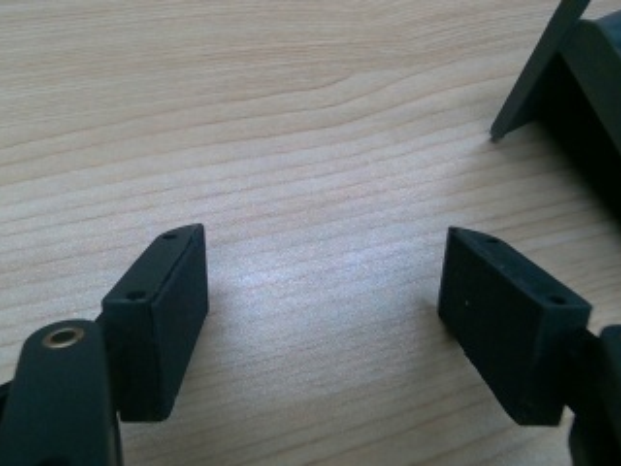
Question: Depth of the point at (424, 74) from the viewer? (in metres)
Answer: 0.156 metres

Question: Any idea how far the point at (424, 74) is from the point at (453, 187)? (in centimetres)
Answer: 5.0 centimetres

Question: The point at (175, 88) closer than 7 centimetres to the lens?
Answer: no

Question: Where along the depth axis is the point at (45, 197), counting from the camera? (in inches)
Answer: 4.8 inches

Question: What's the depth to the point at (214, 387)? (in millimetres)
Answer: 99 millimetres

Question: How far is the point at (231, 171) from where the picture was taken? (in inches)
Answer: 5.1 inches

